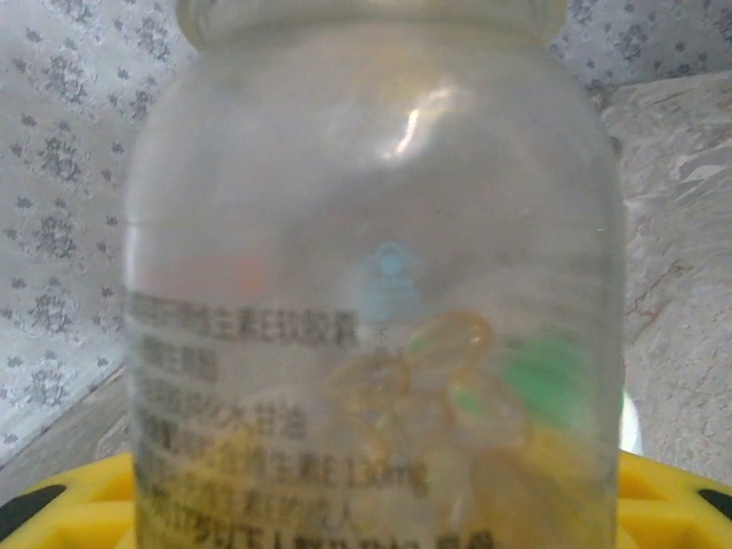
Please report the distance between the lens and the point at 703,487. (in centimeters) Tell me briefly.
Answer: Approximately 6.2 cm.
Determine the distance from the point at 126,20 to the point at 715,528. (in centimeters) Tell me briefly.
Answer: Straight line: 66.4 cm.
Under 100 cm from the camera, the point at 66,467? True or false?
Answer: true
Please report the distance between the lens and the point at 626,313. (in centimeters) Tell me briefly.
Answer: Roughly 31.4 cm from the viewpoint.
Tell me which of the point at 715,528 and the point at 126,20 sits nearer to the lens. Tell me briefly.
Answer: The nearer one is the point at 715,528.
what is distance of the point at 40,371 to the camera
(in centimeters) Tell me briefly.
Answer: It's about 50.6 cm away.
